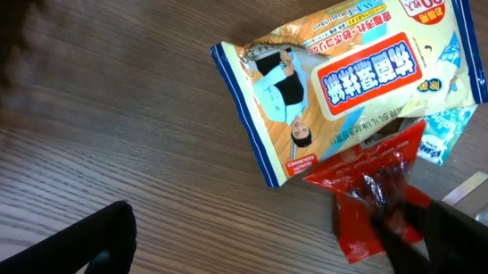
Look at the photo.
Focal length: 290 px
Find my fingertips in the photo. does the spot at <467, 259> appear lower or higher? Lower.
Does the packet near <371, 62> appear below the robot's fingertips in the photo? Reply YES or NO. NO.
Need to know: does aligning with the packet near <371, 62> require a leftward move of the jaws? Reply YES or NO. NO.
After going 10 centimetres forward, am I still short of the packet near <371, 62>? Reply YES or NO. YES.
